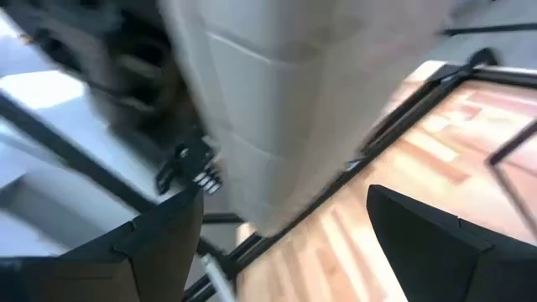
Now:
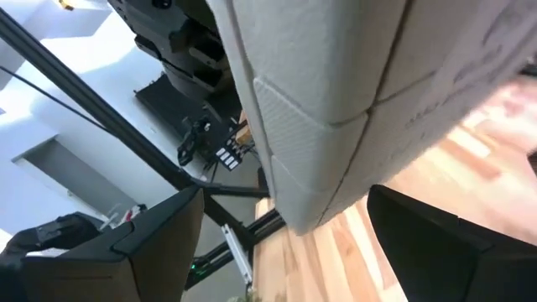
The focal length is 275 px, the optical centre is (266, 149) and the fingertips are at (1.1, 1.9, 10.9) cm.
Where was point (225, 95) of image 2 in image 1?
[167, 116]
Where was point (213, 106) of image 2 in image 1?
[152, 137]
